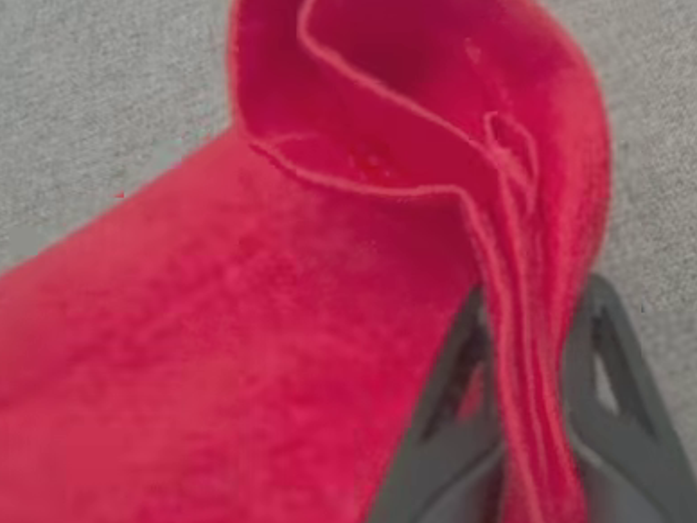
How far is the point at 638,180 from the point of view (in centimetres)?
15.7

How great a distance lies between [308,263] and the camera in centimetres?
15.0

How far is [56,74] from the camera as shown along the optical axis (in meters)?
0.227

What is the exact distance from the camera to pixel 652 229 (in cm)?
15.1

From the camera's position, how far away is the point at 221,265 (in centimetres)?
15.9

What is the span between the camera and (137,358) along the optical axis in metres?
0.157

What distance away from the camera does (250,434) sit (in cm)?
14.0

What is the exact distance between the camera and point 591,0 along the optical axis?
0.613 feet

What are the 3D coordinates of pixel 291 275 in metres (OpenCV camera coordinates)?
(-0.009, 0.002, 0.152)

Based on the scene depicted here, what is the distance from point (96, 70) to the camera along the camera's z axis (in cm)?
22.3

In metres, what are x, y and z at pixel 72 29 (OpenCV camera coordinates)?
(-0.068, -0.058, 0.237)
